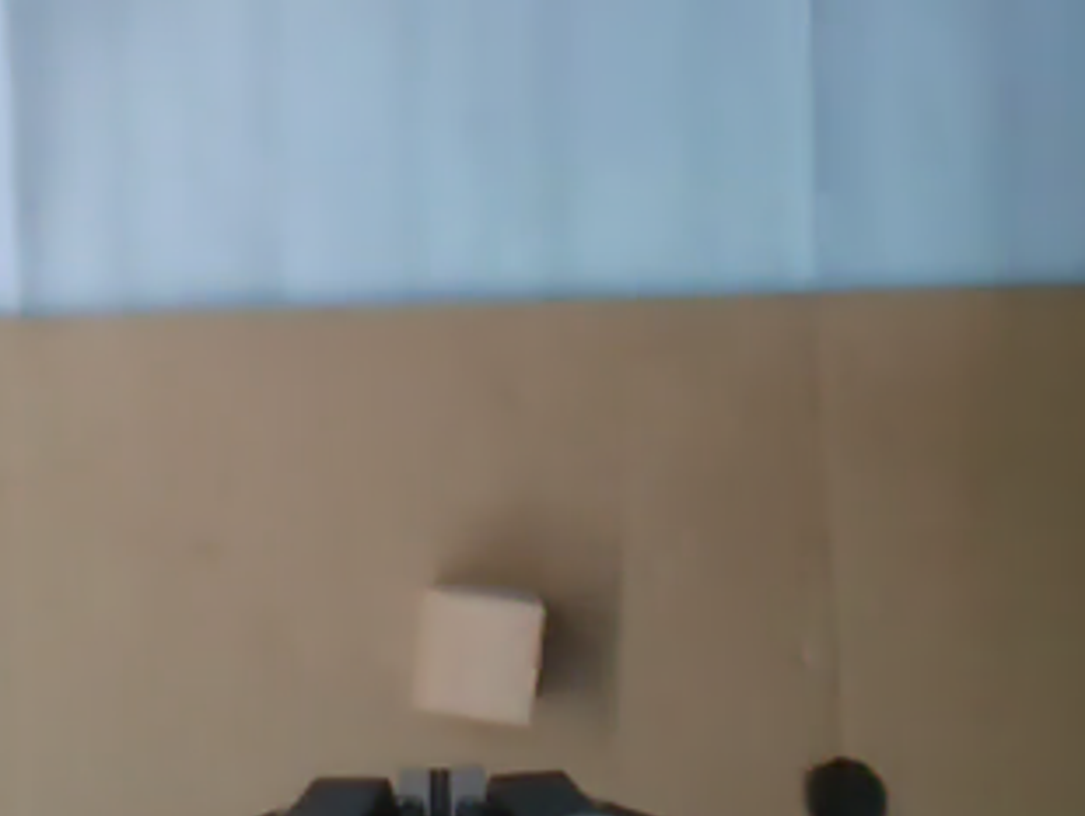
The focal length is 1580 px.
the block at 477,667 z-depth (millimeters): 390
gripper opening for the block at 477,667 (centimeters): 3.0
